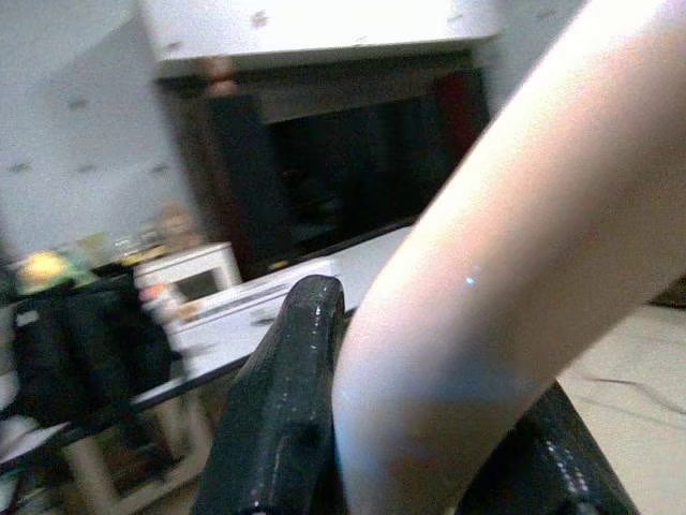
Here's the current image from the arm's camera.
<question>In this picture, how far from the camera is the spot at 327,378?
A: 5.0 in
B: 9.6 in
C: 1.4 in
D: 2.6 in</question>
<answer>D: 2.6 in</answer>
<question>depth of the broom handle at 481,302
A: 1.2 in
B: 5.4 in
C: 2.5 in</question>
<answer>C: 2.5 in</answer>
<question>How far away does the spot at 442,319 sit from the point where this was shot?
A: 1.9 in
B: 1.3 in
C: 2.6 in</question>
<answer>C: 2.6 in</answer>
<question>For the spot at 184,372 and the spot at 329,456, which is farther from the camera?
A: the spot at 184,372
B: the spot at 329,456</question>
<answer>A: the spot at 184,372</answer>
